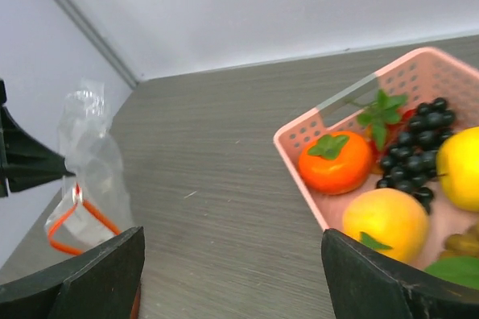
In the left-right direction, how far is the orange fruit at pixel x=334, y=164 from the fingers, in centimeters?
11.3 centimeters right

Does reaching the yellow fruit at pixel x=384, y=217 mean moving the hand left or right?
right

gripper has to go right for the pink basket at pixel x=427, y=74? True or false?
true

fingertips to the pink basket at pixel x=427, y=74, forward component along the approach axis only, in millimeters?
264 millimeters

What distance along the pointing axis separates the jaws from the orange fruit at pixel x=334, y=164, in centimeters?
17.6 centimeters

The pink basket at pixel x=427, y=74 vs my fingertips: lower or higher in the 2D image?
higher

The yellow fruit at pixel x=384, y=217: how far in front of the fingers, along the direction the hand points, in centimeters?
8.4 centimeters

